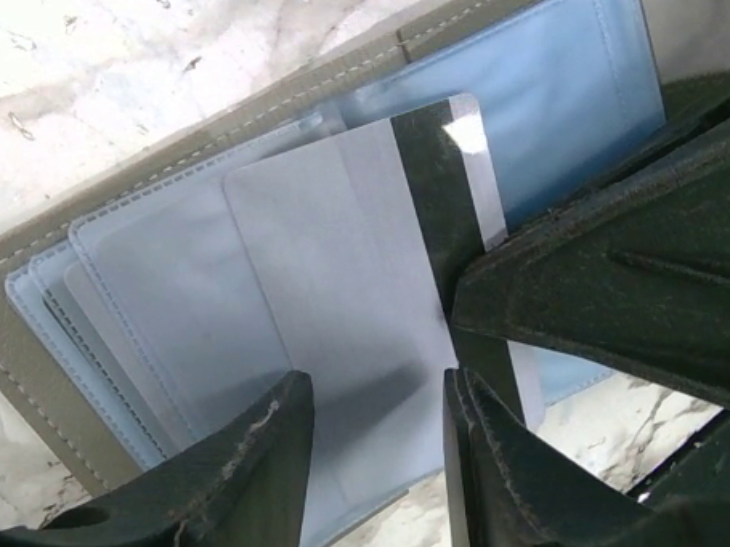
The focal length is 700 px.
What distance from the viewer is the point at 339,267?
14.7 cm

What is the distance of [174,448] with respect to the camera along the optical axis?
0.146 m

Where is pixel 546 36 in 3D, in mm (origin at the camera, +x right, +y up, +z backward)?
(39, 51, -148)

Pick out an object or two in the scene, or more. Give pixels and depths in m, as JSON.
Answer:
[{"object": "striped card", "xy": [339, 273], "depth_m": 0.147}]

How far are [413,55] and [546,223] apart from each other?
0.046 meters

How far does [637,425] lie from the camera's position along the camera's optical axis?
20.9 centimetres

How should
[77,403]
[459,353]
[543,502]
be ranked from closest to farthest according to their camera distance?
[543,502] → [77,403] → [459,353]

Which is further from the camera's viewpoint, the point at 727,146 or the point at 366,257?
the point at 366,257

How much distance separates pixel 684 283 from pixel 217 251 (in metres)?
0.092

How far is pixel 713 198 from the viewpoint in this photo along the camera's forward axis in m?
0.124

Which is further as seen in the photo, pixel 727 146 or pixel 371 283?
pixel 371 283

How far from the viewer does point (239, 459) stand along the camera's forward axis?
9.3 cm

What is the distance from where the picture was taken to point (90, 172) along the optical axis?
0.444ft

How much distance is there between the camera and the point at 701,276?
0.420 feet

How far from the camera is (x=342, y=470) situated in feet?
0.533

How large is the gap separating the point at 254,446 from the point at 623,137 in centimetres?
11.2

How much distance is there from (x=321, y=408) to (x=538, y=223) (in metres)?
0.062

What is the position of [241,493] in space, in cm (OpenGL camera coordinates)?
(-1.5, -2.6, -8.3)
